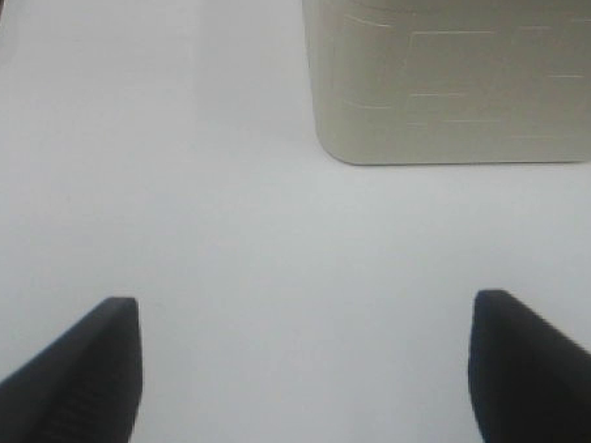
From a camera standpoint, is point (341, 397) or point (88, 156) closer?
point (341, 397)

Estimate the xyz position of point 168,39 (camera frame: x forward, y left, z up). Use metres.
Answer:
(0.532, 0.105, 0.150)

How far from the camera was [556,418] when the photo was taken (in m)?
0.090

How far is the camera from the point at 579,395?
84 millimetres

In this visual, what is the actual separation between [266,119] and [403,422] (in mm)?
235

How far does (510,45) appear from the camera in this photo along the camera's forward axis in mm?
363

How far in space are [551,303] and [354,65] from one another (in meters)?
0.190

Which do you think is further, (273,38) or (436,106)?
(273,38)

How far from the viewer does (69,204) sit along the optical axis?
1.424ft

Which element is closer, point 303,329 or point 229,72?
point 303,329

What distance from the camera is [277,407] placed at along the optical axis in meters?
0.366

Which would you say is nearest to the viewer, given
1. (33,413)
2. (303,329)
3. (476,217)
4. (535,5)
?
(33,413)

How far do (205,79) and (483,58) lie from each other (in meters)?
0.226

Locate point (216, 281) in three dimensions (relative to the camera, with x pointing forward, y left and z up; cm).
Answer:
(40.7, 4.9, -3.7)

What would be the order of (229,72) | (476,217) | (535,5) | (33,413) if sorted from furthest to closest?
1. (229,72)
2. (476,217)
3. (535,5)
4. (33,413)

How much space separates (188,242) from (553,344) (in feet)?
1.117

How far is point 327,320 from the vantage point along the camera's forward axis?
396 mm

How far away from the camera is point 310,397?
0.370 m

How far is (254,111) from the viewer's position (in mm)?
491

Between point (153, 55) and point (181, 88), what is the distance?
0.045 meters

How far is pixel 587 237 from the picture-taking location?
1.443 feet

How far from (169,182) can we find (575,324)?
275 millimetres

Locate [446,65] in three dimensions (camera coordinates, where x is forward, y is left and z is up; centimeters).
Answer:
(37.6, -8.8, 9.1)
